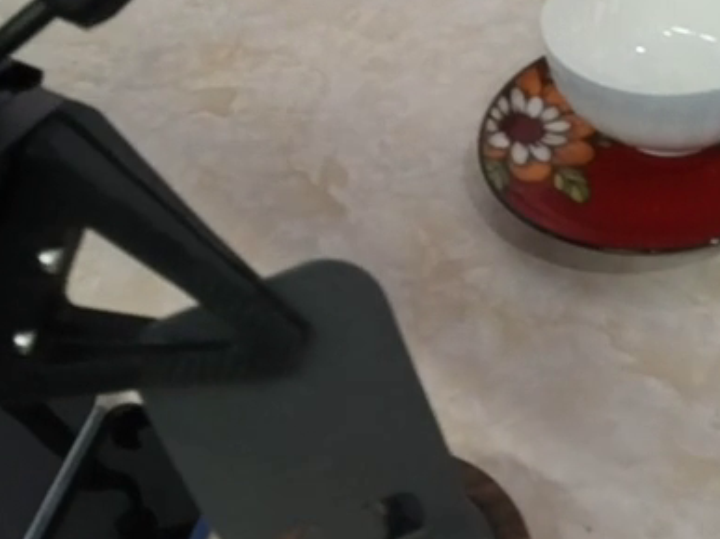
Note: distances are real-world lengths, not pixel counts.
- pixel (419,298) to pixel (313,289) straight line: 7.7 inches.
- pixel (95,136) distance from lens: 8.6 inches.
- camera depth of pixel (419,298): 16.7 inches.
- sensor-to-pixel (213,302) distance: 8.7 inches.
- pixel (313,289) depth from viewpoint: 9.2 inches.
- range to pixel (231,367): 9.1 inches.
